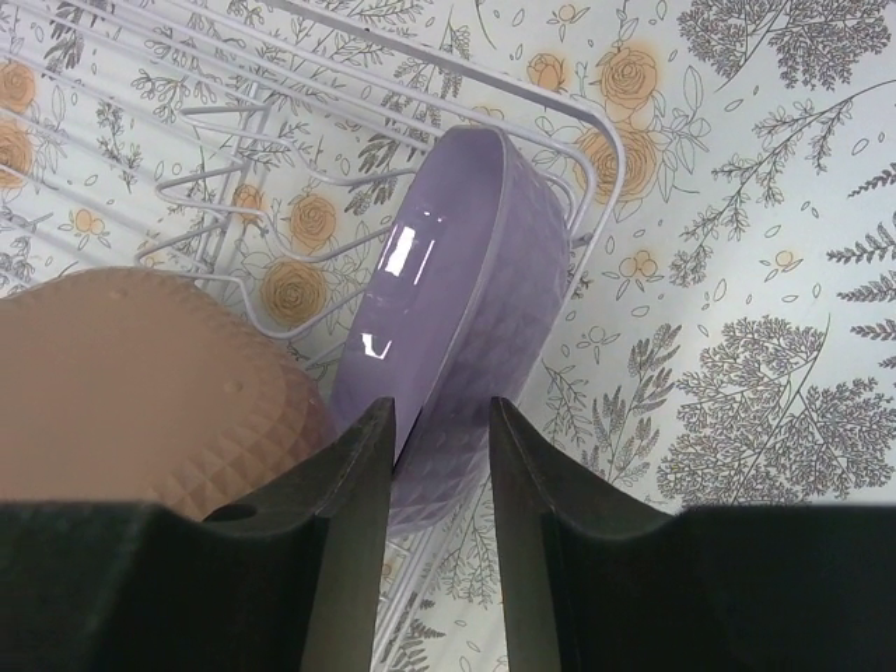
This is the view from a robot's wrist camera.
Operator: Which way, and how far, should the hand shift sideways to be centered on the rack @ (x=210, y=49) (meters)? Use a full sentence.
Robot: With respect to the gripper tips, the lateral displacement of the rack @ (x=210, y=49) is 0.13 m left.
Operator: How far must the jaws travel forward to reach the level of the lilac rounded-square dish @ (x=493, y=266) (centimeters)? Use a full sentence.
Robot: The gripper's remaining advance to be level with the lilac rounded-square dish @ (x=493, y=266) is 2 cm.
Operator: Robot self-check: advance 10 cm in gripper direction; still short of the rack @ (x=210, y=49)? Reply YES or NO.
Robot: YES
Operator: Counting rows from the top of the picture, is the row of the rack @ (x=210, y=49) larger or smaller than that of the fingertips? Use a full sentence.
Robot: The row number is smaller for the rack @ (x=210, y=49).
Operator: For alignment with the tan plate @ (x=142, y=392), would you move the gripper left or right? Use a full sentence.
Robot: From the hand's current position, the tan plate @ (x=142, y=392) is to the left.
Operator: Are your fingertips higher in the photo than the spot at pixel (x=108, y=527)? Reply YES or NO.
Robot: YES.
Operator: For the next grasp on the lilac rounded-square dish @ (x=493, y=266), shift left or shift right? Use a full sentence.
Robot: Compared with the jaws, the lilac rounded-square dish @ (x=493, y=266) is off to the right.
